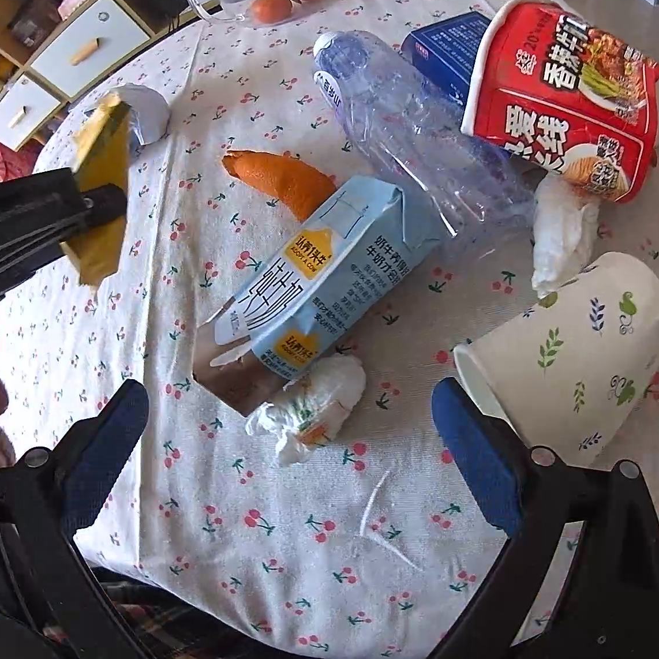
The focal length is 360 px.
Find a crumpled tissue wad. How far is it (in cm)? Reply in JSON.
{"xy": [314, 411], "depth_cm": 14.6}
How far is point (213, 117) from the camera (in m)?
0.280
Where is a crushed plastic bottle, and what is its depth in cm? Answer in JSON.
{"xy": [407, 127], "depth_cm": 15.2}
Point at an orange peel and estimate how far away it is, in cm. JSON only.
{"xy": [287, 179], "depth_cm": 19.2}
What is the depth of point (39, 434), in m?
0.262
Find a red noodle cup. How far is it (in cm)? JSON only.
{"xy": [562, 98], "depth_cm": 9.8}
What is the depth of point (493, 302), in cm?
15.2
